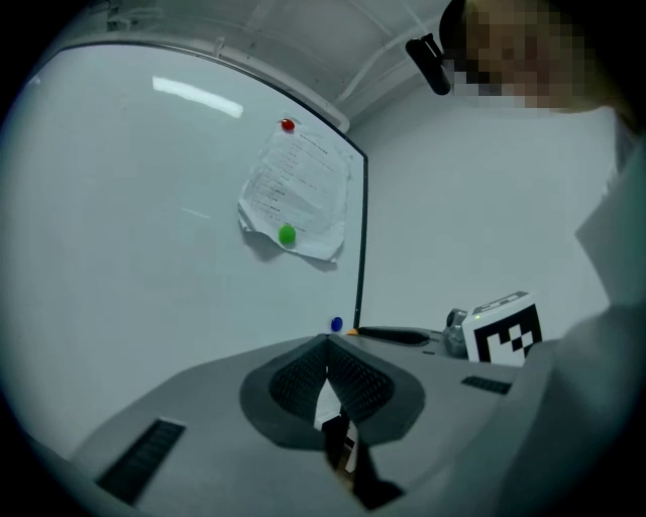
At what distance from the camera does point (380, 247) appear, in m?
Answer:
approximately 1.116 meters
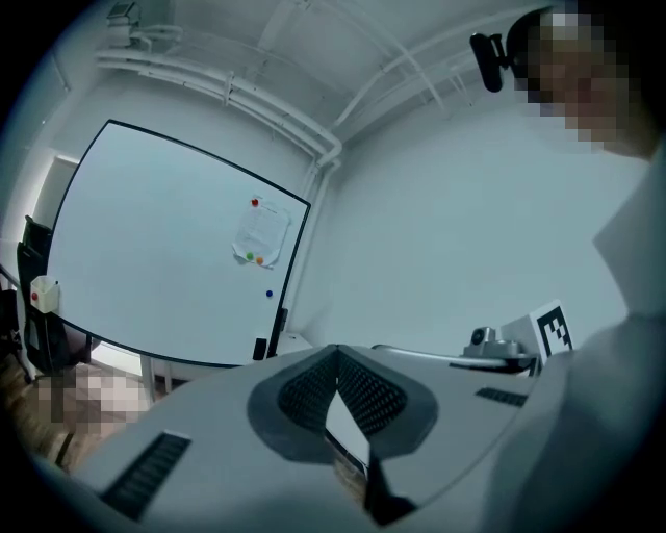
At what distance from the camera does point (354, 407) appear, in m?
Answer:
approximately 0.081 meters
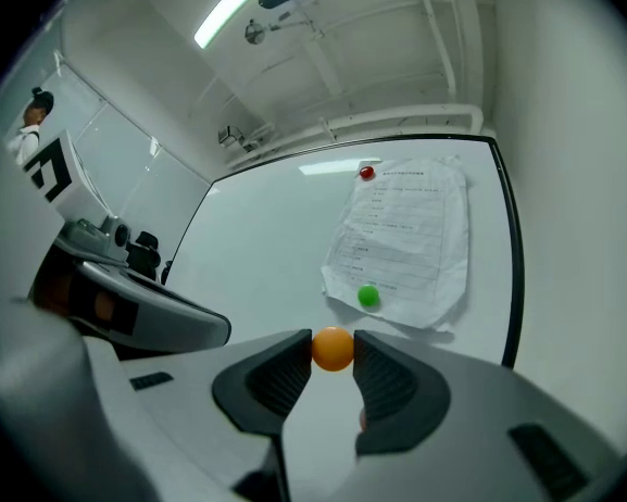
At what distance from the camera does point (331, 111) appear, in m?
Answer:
approximately 1.836 meters
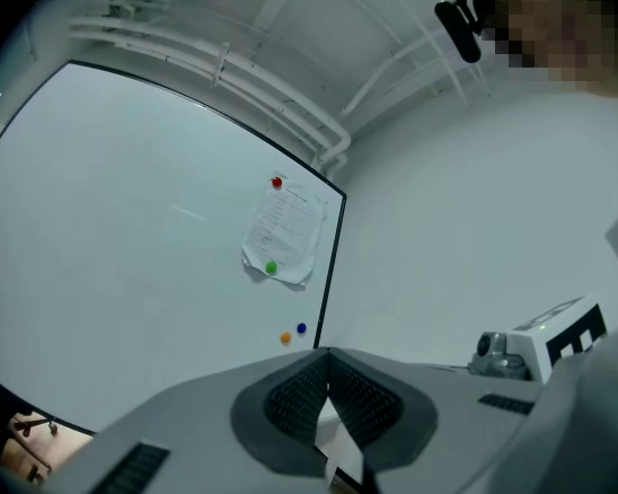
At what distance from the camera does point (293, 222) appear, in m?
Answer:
approximately 0.501 meters
